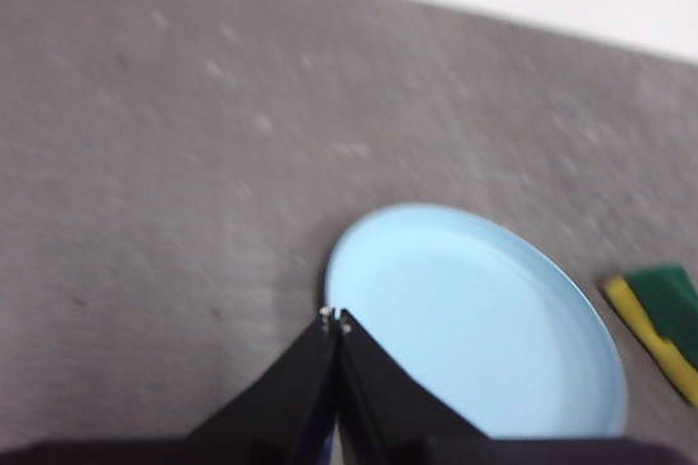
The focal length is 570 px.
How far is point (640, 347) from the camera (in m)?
0.435
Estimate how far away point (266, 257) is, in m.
0.376
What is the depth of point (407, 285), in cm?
39.3
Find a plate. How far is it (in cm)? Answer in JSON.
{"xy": [465, 303], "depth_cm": 39.9}
